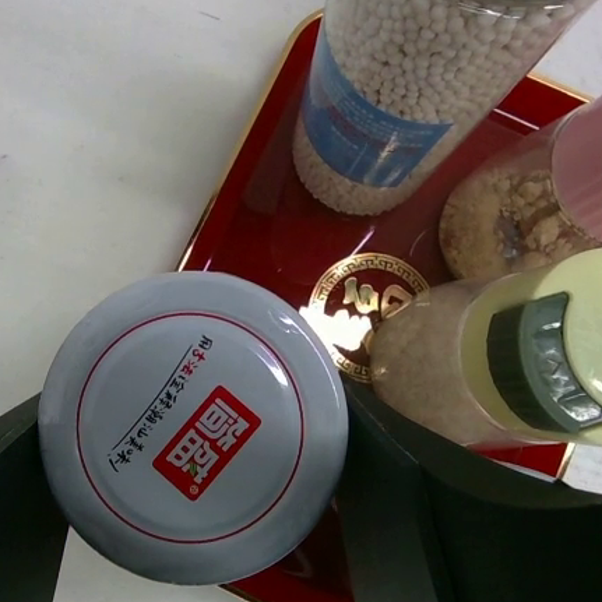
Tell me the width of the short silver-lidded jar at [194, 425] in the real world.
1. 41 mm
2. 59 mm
2
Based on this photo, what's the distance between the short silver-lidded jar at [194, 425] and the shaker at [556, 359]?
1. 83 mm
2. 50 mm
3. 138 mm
1
